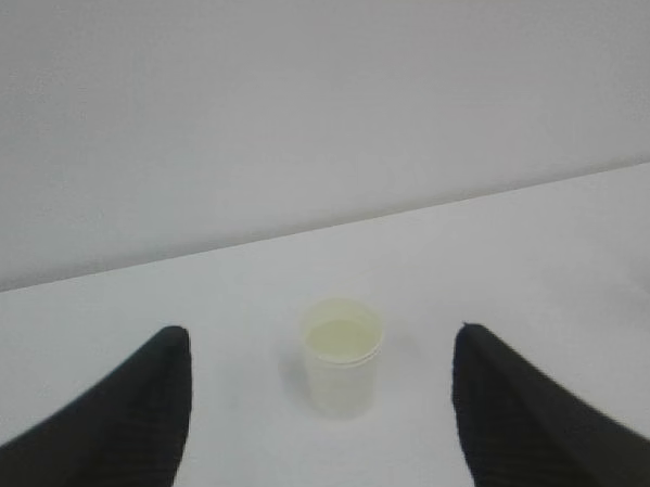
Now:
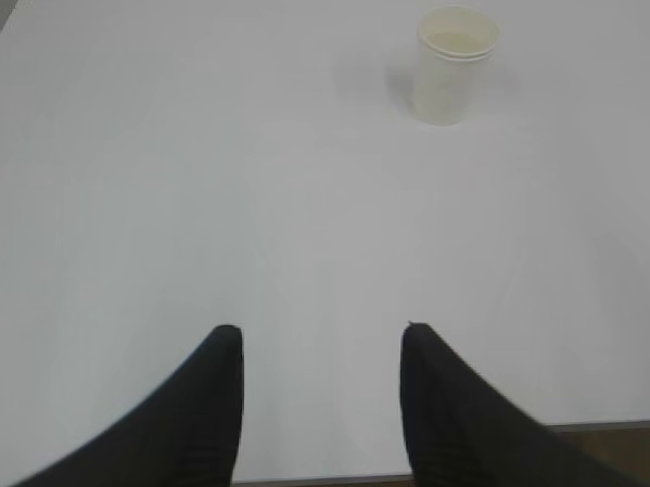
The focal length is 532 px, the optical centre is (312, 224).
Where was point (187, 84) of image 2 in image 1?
hidden
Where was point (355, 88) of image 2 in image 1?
[245, 391]
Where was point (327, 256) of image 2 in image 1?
out of view
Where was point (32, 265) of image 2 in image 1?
out of view
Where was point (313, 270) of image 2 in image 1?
out of view
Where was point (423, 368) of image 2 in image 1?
on the gripper
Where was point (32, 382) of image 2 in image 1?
out of view
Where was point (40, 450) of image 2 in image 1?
out of view
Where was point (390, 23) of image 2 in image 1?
[272, 296]
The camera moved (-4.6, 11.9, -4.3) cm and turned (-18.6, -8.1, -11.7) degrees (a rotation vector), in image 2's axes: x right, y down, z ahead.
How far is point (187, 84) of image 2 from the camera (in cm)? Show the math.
Same point in image 1: hidden, so can't triangulate
Depth ≈ 54.5 cm
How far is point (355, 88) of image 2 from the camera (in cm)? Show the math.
Same point in image 1: (245, 391)
Lens distortion: small
Corrected for the turn = (245, 391) rotated by (18.6, 8.1, 11.7) degrees = (308, 205)
Disparity in y = 205 - 88 = 117 px
Pixels from centre = 205 - 224 = -19 px
Depth = (focal length · move down - pixels from centre · move ahead) / disparity = (532 · 11.9 - (-19) · (-4.3)) / 117 = (6330.8 - 81.7) / 117 = 6249.1 / 117 = 53.4 cm
